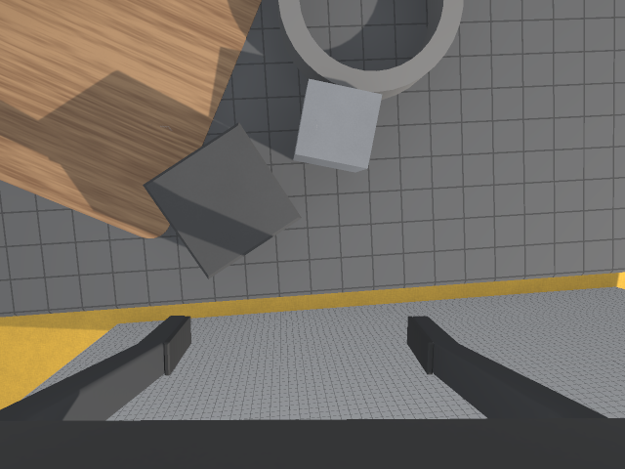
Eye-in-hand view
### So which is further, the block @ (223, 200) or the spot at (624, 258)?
spot at (624, 258)

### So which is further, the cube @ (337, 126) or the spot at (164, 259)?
spot at (164, 259)

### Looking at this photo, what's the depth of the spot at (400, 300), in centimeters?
122.4

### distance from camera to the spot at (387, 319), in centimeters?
107.8

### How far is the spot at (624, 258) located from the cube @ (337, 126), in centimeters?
20.4

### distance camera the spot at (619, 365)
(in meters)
0.735

